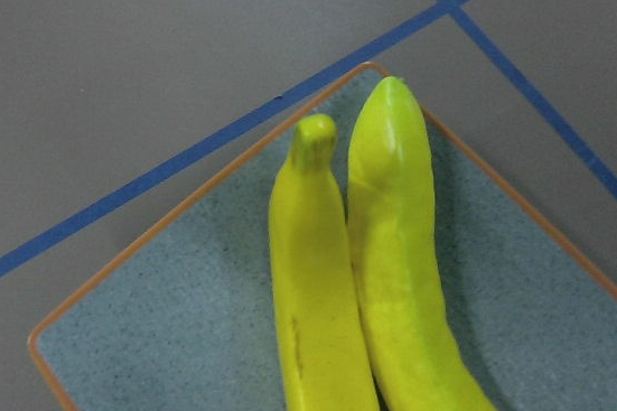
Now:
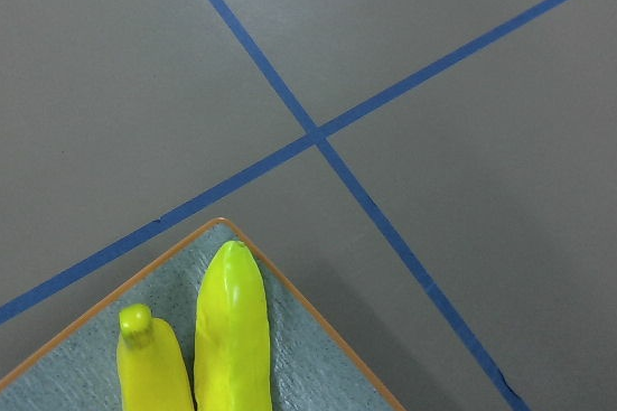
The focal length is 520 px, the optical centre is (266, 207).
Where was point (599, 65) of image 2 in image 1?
out of view
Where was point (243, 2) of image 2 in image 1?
out of view
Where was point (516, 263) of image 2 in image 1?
out of view
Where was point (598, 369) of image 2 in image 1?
out of view
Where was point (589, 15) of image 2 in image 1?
out of view
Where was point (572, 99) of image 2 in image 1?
out of view
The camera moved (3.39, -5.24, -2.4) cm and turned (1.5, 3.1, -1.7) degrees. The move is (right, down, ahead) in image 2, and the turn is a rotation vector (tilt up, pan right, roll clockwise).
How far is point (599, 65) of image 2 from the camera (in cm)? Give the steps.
In image 1: out of view, so can't triangulate
Estimated depth ≈ 45.2 cm
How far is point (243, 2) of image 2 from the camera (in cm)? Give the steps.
In image 1: out of view, so can't triangulate
Estimated depth ≈ 42.9 cm
